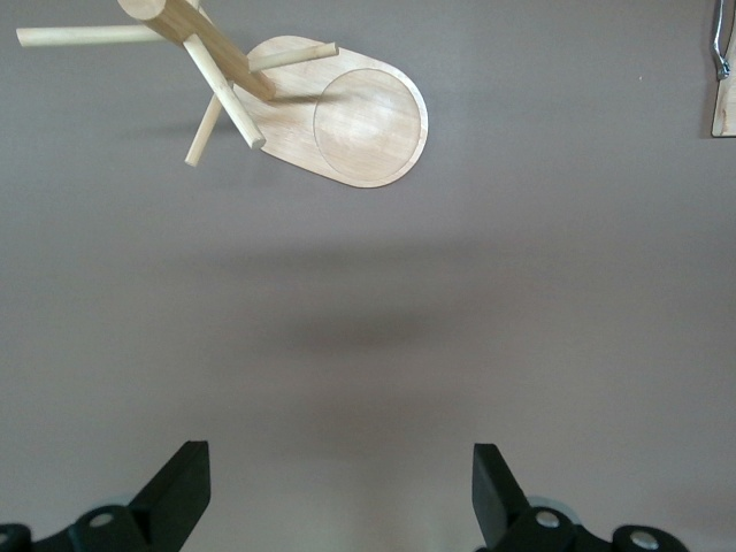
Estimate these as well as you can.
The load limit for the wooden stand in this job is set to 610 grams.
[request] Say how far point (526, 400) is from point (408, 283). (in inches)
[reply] 9.0 inches.
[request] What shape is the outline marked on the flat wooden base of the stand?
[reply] The outline on the base is a circle.
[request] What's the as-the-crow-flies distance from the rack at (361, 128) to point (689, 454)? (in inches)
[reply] 24.8 inches.
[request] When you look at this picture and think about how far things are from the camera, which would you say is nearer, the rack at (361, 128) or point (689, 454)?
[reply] The rack at (361, 128).
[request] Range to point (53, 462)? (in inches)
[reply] 23.5 inches.
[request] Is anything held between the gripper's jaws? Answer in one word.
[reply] No
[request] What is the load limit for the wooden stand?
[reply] The load limit is 610 grams.
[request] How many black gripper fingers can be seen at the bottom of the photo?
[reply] Two fingers
